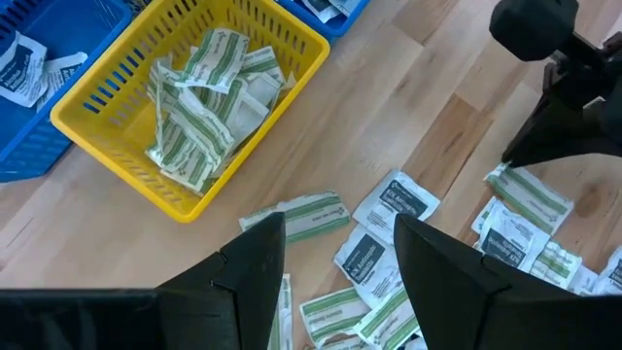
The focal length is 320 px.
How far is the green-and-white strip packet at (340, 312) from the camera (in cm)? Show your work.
Physical size: about 4.9 cm
Edges: (306, 327), (365, 303)
Size in pixels = sqrt((365 - 306)^2 + (327 - 303)^2) = 64 px
Distance from the camera = focal length * physical size / size in pixels = 320 * 4.9 / 64 = 24.5 cm
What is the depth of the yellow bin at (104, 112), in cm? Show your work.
Physical size: about 11.4 cm
Edges: (125, 30), (260, 140)
Size in pixels = sqrt((260 - 125)^2 + (140 - 30)^2) = 174 px
Distance from the camera = focal length * physical size / size in pixels = 320 * 11.4 / 174 = 21.0 cm
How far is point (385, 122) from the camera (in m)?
0.268
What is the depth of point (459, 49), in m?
0.281
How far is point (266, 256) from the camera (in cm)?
7.8
